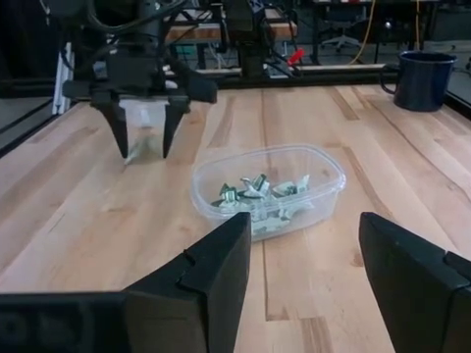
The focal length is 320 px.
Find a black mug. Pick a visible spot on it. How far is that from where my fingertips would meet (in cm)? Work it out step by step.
Where the fingertips would meet: at (314, 229), depth ≈ 10.9 cm
Black mug: at (423, 68), depth ≈ 54.5 cm
Forward = object depth − fingertip depth = 54.5 − 10.9 = 43.6 cm
Right of the fingertips ≈ 22.9 cm
Down from the fingertips ≈ -20.2 cm
Distance = √(forward² + right² + down²) = √(43.6² + 22.9² + (-20.2)²) = 53.2 cm
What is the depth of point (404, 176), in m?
0.393
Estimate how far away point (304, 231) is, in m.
0.311
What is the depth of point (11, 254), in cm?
28.6
